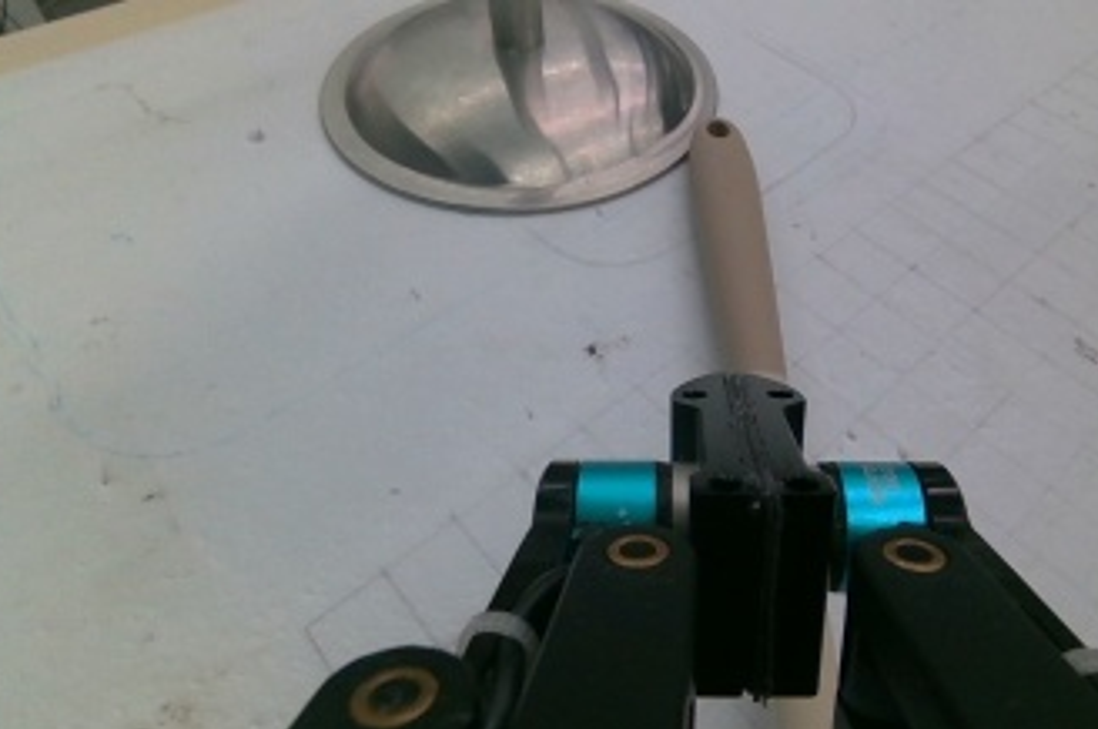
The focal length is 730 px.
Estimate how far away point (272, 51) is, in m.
0.28
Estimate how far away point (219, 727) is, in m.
0.14
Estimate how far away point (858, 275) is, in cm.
22.8
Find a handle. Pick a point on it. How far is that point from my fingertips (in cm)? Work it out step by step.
Where the fingertips would meet: pixel (726, 442), depth ~ 11.2 cm
Handle: pixel (734, 265), depth ~ 21.4 cm
Forward = object depth - fingertip depth = 21.4 - 11.2 = 10.2 cm
Right of the fingertips ~ 1.2 cm
Down from the fingertips ~ -4.6 cm
Straight-line distance = sqrt(forward**2 + right**2 + down**2) = sqrt(10.2**2 + 1.2**2 + (-4.6)**2) = 11.3 cm
